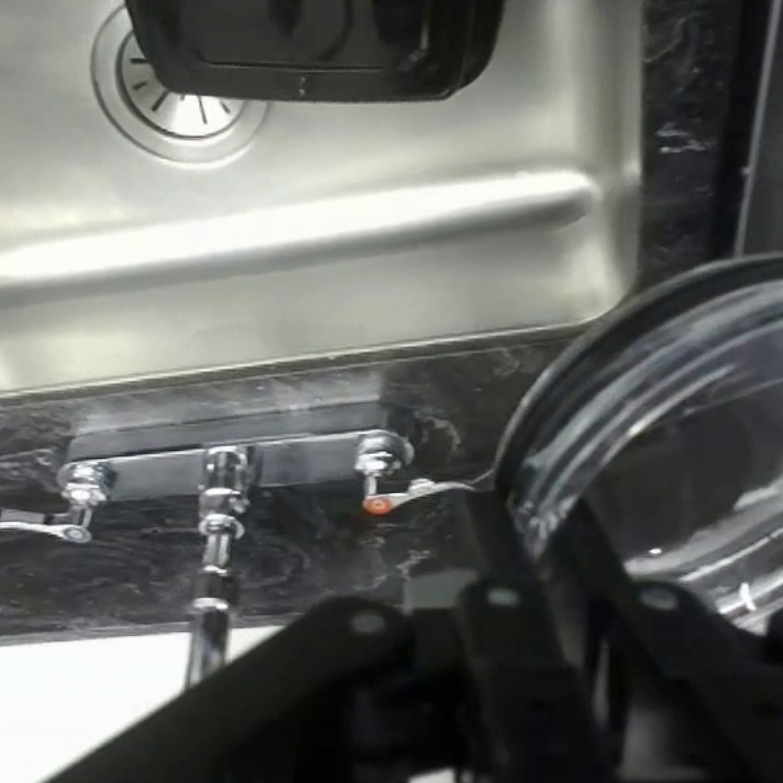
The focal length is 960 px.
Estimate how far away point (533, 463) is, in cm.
16.3
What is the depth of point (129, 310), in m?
0.720
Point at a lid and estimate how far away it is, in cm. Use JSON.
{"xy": [739, 432], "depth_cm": 18.4}
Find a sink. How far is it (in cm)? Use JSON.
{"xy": [255, 241], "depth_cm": 71.6}
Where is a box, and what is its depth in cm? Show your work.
Position in the image: (314, 30)
Opposite edges: (135, 34), (497, 34)
Apparent span = 497 − 135 = 362 px
Real span ≈ 21.7 cm
Distance from the camera = focal length × real span ÷ apparent span = 960 × 21.7 ÷ 362 = 57.5 cm
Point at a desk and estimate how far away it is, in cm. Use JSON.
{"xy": [4, 594], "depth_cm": 81.0}
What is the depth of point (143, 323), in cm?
70.9
